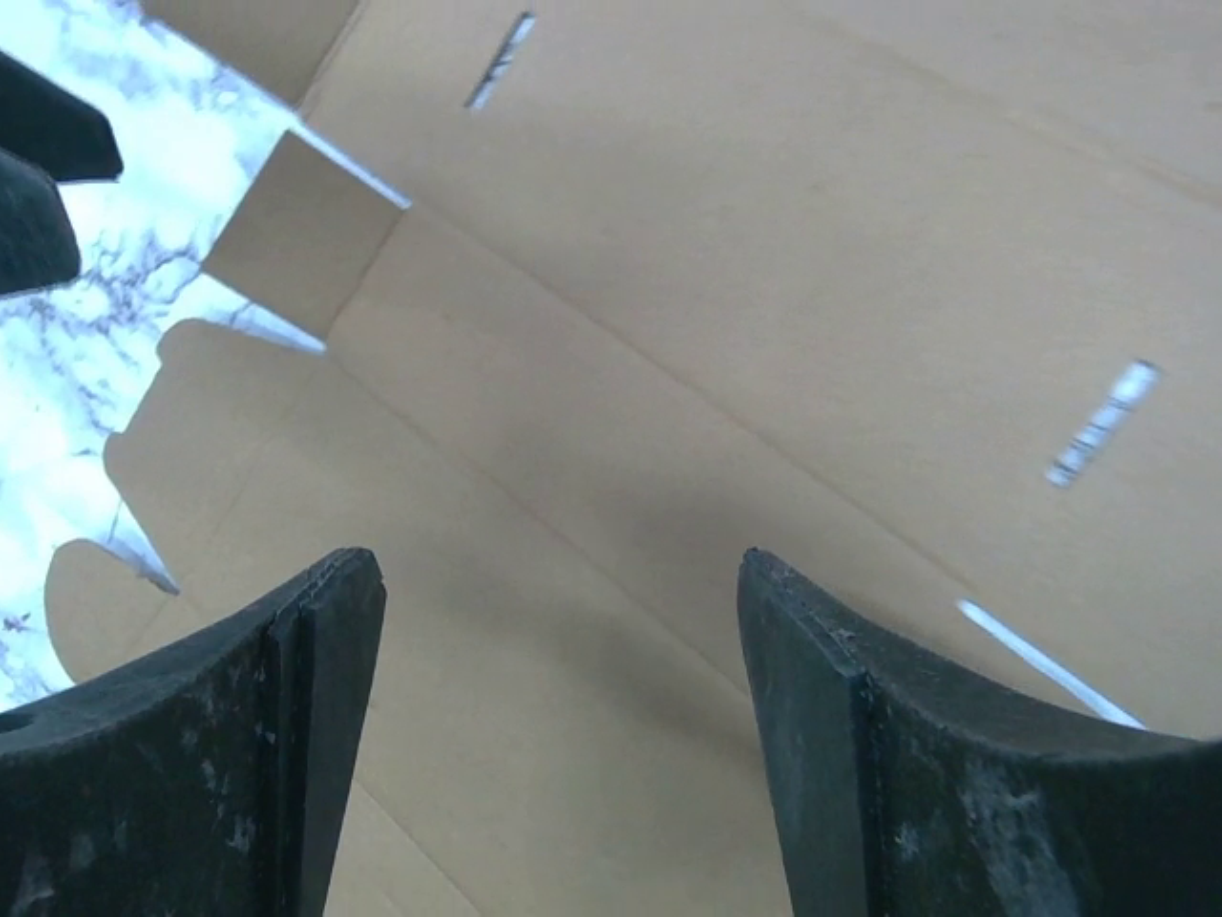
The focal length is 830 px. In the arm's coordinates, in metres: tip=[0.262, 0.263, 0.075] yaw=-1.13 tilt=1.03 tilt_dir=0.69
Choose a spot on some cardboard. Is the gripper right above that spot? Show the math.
Cardboard: at (791, 256)
Where the gripper would land: (658, 564)
Error right in the image ≈ 0.034 m
Error up in the image ≈ 0.072 m
Image right, in the arm's axes = (cos(yaw), sin(yaw)) = (cos(-1.13), sin(-1.13)) = (0.427, -0.904)
Image up, in the arm's axes = (-sin(yaw), cos(yaw)) = (0.904, 0.427)
Move = error right × image right + error up × image up = 0.034 × (0.427, -0.904) + 0.072 × (0.904, 0.427) = (0.080, 0.000) m
Target = tip + move = (0.262, 0.263) + (0.080, 0.000) = (0.342, 0.263) m
Length of the move = √(0.080² + 0.000²) = 0.080 m
Lined up (within 0.02 m)? 0.080 ≥ 0.02, so no
